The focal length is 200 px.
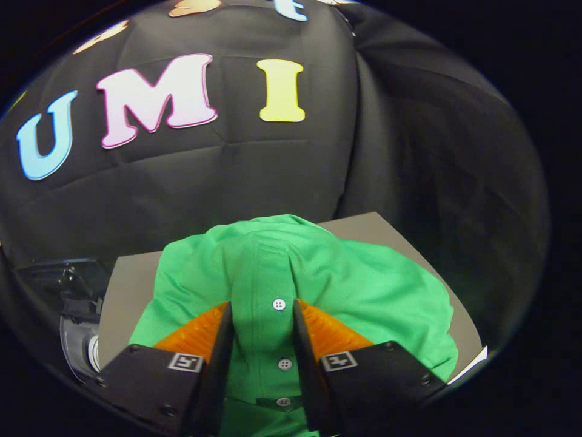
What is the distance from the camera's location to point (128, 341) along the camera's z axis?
0.091 m

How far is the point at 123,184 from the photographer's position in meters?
0.442

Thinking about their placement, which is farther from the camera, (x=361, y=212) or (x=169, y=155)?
(x=361, y=212)

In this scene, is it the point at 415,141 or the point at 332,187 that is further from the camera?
the point at 332,187

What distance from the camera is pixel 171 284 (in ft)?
0.460

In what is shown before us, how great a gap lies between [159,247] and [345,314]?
722 millimetres

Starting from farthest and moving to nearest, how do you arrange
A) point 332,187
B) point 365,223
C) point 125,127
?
point 332,187 → point 125,127 → point 365,223

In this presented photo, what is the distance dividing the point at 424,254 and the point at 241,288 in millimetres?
833

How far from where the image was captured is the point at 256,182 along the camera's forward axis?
0.700 m

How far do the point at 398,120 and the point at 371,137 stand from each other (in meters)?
0.156

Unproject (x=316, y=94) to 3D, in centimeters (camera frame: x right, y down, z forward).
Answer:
(11.1, -52.4, 59.4)

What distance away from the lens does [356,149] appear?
0.782 meters

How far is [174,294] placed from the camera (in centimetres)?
13.4

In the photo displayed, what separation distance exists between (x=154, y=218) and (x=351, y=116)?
874mm

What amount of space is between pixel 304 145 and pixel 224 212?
41.7 cm

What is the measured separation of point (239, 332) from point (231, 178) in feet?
2.001

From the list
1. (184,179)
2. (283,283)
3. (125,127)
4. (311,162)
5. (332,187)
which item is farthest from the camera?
(332,187)

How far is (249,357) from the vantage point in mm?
101

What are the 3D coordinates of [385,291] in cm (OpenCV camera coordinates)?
(8.6, 7.2, 15.1)

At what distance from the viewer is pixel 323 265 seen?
0.170 m

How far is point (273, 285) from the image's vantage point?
143mm

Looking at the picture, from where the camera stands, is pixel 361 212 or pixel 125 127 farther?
pixel 361 212

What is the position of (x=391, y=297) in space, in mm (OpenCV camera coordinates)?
(91, 77, 146)
